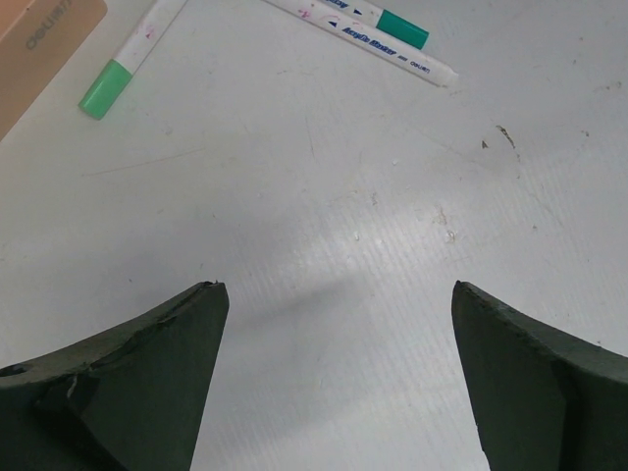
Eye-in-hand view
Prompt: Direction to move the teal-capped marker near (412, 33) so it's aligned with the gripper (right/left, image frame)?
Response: left

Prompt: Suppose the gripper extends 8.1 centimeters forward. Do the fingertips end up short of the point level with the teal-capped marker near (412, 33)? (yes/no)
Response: yes

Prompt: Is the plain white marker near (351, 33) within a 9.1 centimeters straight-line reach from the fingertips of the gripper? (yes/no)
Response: no

